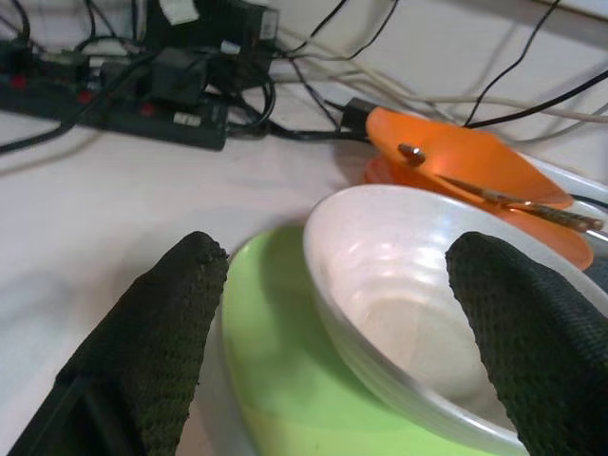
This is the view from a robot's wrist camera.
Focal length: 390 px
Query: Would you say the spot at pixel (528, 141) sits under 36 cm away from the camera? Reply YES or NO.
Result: NO
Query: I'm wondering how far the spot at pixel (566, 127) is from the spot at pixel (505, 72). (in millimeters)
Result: 103 mm
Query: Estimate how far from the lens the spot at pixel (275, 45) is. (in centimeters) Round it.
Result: 52 cm
